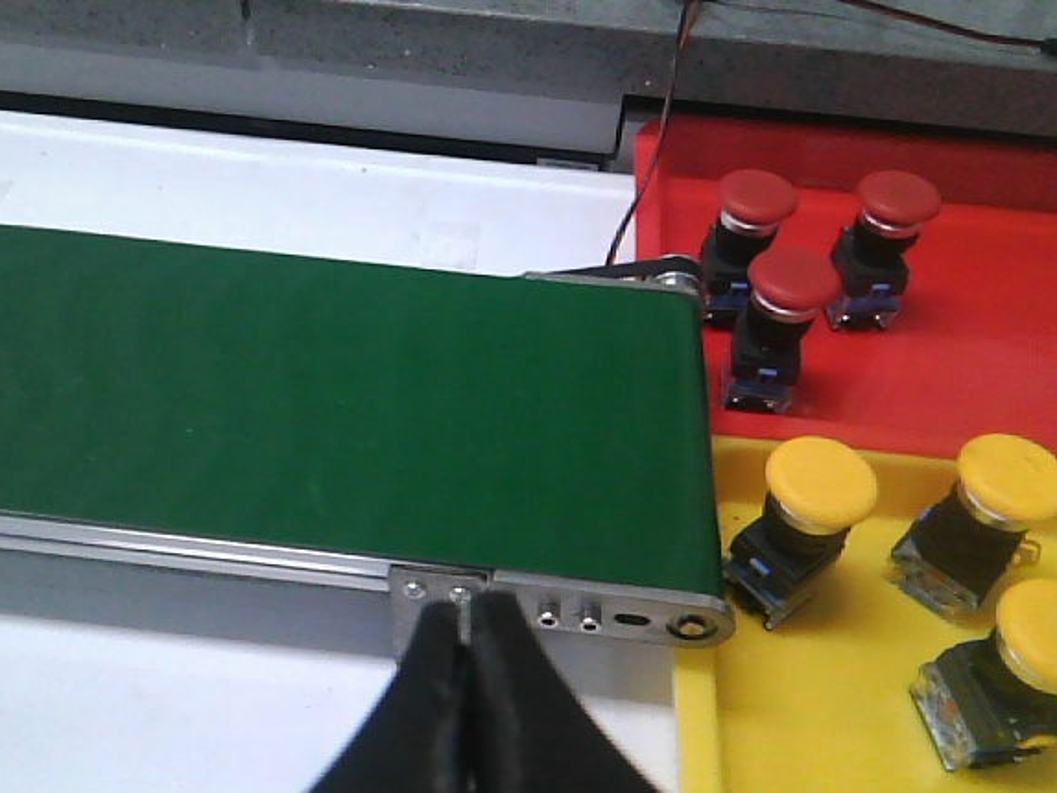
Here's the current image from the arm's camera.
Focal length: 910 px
Assuming x increases rightward, does the yellow tray located at (808, 760) have a smaller x-coordinate than the image's centre pixel?
=> no
If the yellow button located at (818, 478) is the target, which direction of camera turn would correct the aim, right or left?
=> right
Moving sideways at a steady speed, the yellow tray located at (808, 760) would exit the picture quickest by heading which way, left or right?
=> right
Imagine wiping the image blank with a sideways stroke beginning at the left border. Does the yellow button located at (818, 478) vanish ahead of the centre point?
=> no
